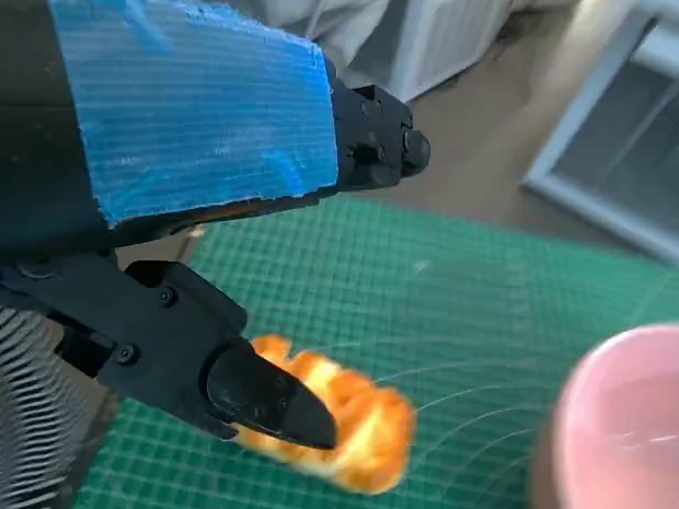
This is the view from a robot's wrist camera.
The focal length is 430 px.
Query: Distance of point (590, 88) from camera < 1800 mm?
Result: yes
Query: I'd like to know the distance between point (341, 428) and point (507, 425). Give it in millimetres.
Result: 124 mm
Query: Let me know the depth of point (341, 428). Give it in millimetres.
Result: 225 mm
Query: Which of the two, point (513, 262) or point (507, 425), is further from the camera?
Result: point (513, 262)
